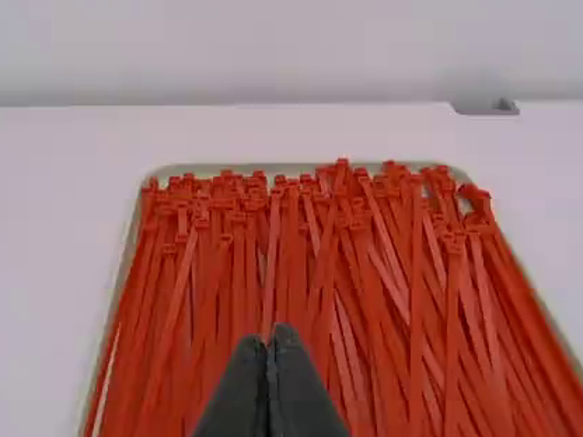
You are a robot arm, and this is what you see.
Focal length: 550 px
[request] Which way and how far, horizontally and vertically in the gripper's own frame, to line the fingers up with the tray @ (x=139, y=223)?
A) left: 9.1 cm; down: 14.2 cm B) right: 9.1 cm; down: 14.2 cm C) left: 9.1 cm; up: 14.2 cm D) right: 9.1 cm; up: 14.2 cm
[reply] A
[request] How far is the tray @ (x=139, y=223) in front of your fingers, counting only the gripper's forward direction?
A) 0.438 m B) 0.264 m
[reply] B
